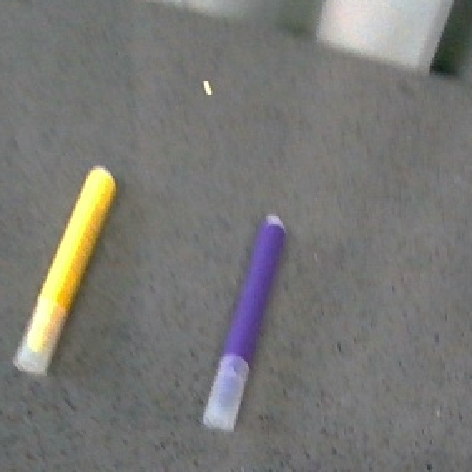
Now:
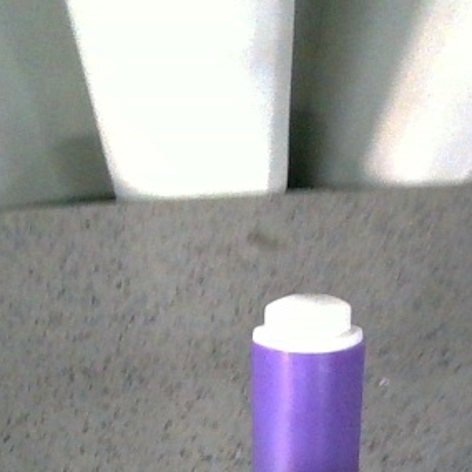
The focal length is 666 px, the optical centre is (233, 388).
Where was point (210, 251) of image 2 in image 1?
[370, 85]
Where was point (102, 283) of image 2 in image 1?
[300, 80]
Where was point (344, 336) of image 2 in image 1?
moved
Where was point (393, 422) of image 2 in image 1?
[456, 199]
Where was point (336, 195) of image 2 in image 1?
[458, 84]
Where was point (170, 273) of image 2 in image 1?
[343, 87]
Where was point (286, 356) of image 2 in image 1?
moved
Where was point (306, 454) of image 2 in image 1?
moved
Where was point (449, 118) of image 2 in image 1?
out of view
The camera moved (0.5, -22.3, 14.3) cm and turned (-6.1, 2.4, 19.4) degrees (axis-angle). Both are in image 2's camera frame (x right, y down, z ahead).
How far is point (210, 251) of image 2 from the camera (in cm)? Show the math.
Same point in image 1: (370, 85)
Lens distortion: small
Without the rotation = (370, 85) rotated by (6.1, -2.4, -19.4) degrees = (223, -28)
Disparity in y = -28 - 251 = -279 px
Pixels from centre = -28 - 388 = -416 px
Depth = (focal length * move down - pixels from centre * move ahead) / disparity = (666 * (-22.3) - (-416) * 14.3) / (-279) = (-14851.8 - (-5948.8)) / (-279) = -8903 / (-279) = 31.9 cm
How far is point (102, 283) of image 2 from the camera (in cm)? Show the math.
Same point in image 1: (300, 80)
Lens distortion: small
Without the rotation = (300, 80) rotated by (6.1, -2.4, -19.4) degrees = (151, -10)
Disparity in y = -10 - 283 = -293 px
Pixels from centre = -10 - 388 = -398 px
Depth = (focal length * move down - pixels from centre * move ahead) / disparity = (666 * (-22.3) - (-398) * 14.3) / (-293) = (-14851.8 - (-5691.4)) / (-293) = -9160.4 / (-293) = 31.3 cm
